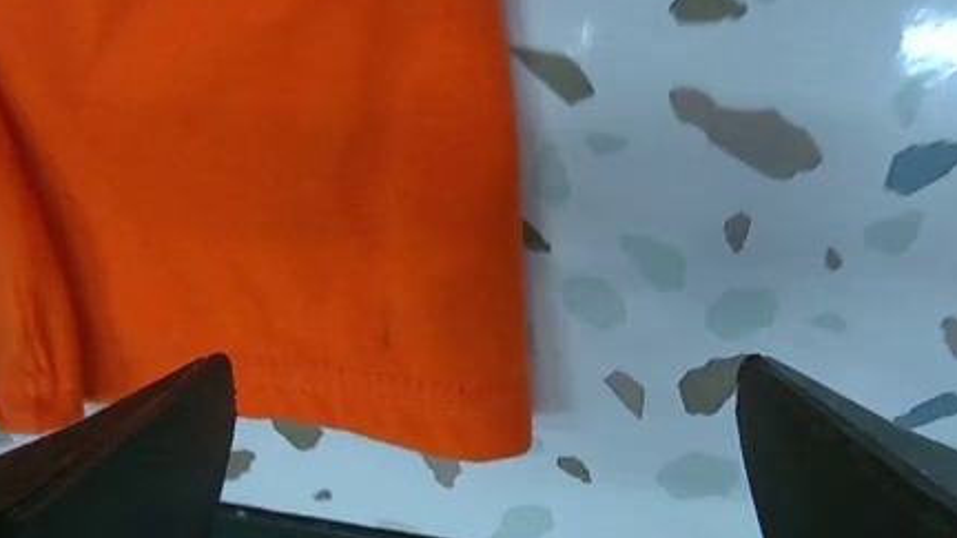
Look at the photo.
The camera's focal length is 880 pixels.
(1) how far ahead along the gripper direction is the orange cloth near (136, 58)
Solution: 7.7 centimetres.
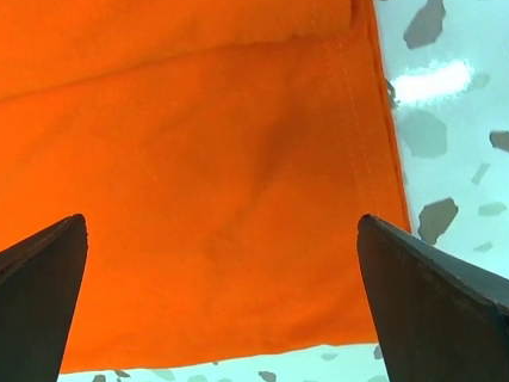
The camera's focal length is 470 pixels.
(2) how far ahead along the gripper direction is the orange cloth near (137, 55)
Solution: 8.8 centimetres.
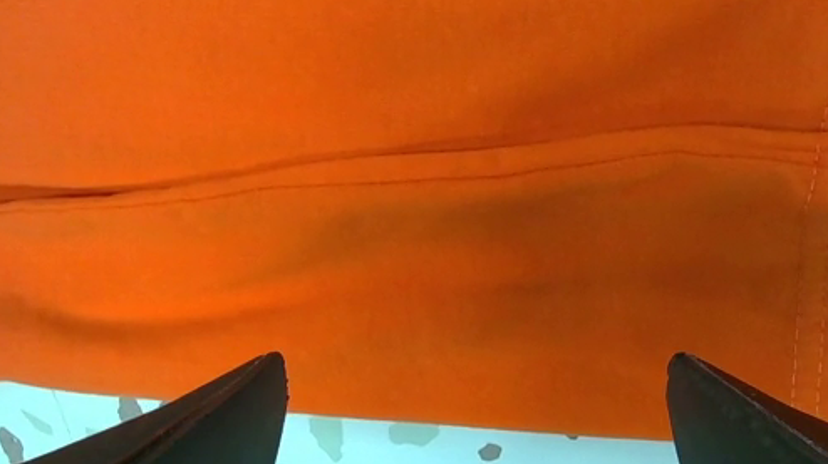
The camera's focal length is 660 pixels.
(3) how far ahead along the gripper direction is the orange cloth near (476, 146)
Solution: 5.8 centimetres.
